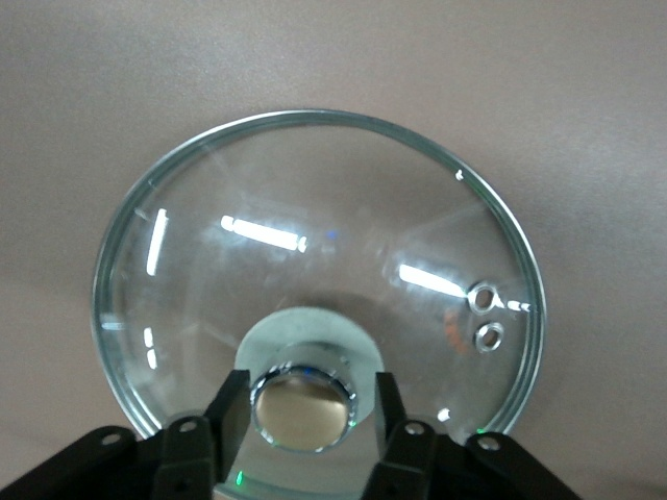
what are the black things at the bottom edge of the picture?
the gripper's fingers
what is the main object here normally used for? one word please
covering
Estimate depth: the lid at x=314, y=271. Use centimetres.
21.4 cm
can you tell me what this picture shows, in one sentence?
a clear glass pot lid with a round knob sits on a plain beige-grey surface, with two black gripper fingers on either side of the knob.
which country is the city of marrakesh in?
marrakesh is in morocco.
